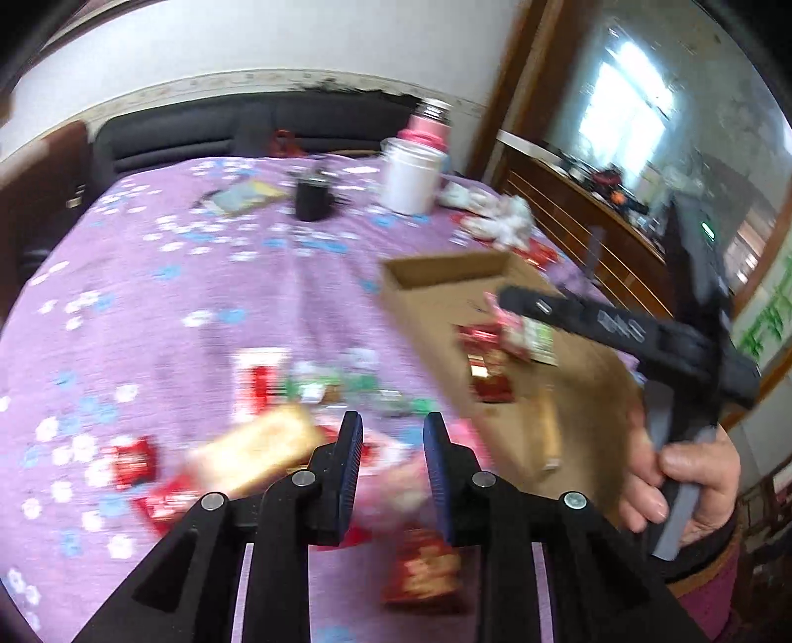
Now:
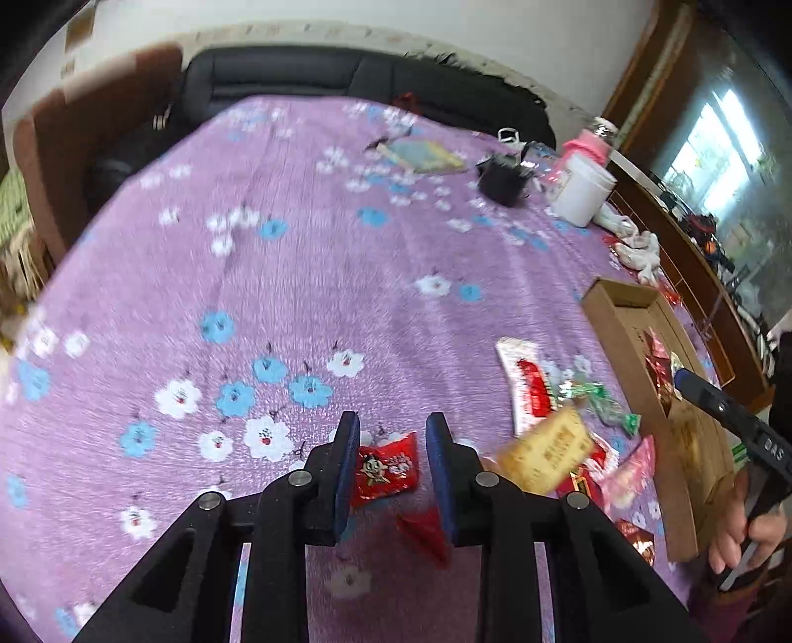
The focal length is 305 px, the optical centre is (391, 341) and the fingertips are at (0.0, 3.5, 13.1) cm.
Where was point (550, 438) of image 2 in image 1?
[255, 435]
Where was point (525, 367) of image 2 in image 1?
[255, 372]
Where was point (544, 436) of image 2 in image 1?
[246, 434]
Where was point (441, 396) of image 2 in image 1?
[181, 408]
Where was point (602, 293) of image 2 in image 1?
[388, 276]
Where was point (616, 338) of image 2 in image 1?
[404, 319]
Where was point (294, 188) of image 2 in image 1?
[124, 263]
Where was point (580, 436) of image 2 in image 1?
[299, 430]
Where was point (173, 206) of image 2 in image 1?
[50, 298]
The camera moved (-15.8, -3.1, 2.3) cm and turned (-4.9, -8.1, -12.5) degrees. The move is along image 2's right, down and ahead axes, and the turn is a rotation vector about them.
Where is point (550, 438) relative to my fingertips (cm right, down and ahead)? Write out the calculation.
Match in image 1: (255, 435)
Lens distortion: too large to triangulate
Estimated depth ≈ 14.8 cm
Right of the camera ≈ 8.9 cm
Down from the camera ≈ 5.4 cm
From the fingertips = (right, down, depth) - fingertips = (8.9, 5.4, 14.8) - (0.0, 3.5, 13.1) = (8.9, 1.9, 1.7) cm
Between the fingers? no
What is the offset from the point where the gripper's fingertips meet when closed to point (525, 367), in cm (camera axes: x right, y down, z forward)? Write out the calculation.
Match in image 1: (255, 372)
Lens distortion: too large to triangulate
Estimated depth ≈ 19.0 cm
Right of the camera ≈ 9.0 cm
Down from the camera ≈ 1.8 cm
From the fingertips = (right, down, depth) - fingertips = (9.0, 1.8, 19.0) - (0.0, 3.5, 13.1) = (9.0, -1.7, 5.9) cm
Between the fingers? no
